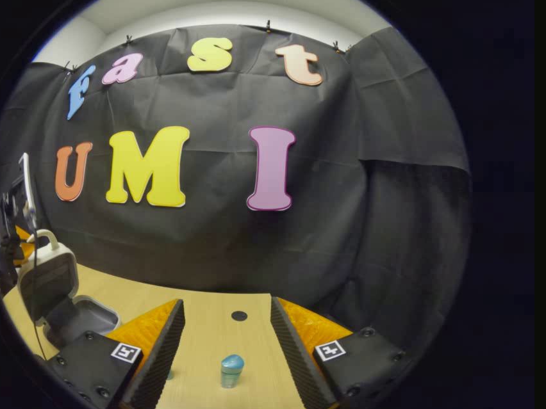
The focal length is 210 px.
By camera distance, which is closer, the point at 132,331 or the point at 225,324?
the point at 132,331

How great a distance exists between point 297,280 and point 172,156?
0.71 meters

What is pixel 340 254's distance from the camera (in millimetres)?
811

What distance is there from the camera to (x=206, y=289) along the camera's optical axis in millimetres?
692

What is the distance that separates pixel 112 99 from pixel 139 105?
18.9cm

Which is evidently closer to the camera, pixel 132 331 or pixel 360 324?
pixel 132 331

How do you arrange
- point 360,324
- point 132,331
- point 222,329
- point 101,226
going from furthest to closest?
point 360,324
point 101,226
point 222,329
point 132,331

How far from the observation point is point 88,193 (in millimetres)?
582

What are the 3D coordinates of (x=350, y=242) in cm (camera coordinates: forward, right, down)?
(82.4, 34.3, 17.9)

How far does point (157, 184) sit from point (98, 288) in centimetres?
53.6

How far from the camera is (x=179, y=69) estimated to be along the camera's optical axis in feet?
1.89

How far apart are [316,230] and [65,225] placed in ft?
3.80

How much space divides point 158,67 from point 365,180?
104.4 centimetres

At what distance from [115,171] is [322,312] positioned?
1.15 metres

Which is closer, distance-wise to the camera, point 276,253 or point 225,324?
point 225,324

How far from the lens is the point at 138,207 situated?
60.3cm

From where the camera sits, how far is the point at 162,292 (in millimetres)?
613

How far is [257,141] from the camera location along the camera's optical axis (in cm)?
64.5

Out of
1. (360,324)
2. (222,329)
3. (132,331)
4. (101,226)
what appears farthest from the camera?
(360,324)

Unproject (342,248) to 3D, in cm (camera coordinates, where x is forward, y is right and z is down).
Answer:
(80.9, 30.3, 20.5)

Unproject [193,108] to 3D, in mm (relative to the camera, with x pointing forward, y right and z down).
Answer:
(610, -265, -399)

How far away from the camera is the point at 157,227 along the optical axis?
614mm

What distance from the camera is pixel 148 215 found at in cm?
60.9
